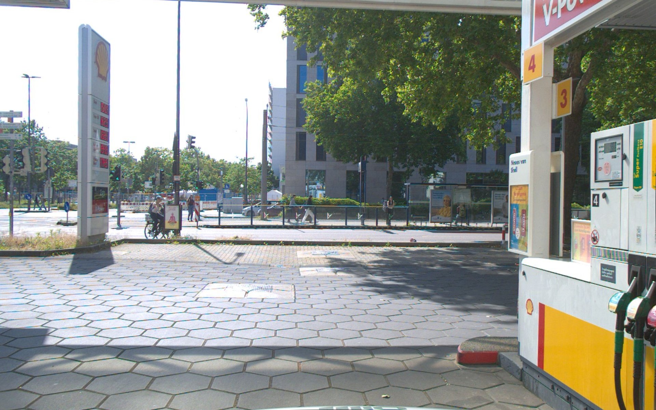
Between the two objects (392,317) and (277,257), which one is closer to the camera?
(392,317)

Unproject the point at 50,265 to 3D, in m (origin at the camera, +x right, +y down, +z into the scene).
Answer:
(-6.16, 1.32, 12.00)

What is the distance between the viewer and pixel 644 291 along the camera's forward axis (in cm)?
305

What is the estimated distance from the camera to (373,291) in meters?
9.57

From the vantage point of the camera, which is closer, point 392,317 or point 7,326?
point 7,326

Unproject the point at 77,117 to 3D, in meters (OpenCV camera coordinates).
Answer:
(-7.29, -2.30, 15.71)

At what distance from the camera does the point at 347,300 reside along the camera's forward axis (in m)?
8.63

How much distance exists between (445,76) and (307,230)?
47.0 ft

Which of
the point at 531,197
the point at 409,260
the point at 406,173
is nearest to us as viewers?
the point at 531,197

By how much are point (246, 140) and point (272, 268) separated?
44165mm

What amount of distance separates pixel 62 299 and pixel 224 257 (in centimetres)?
636

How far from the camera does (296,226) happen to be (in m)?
31.0

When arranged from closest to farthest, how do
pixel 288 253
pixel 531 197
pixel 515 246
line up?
pixel 531 197 < pixel 515 246 < pixel 288 253

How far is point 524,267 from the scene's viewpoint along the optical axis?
4910mm

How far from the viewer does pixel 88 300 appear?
8.25 m

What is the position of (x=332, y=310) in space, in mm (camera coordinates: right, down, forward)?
(-16, 1462, 7750)

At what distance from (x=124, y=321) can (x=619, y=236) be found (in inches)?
222

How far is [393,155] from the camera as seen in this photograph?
2184 inches

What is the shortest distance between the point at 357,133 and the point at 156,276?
43.4 m

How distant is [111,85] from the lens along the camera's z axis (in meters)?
17.6

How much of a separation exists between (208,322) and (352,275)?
17.2ft

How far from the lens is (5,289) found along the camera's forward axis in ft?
29.1
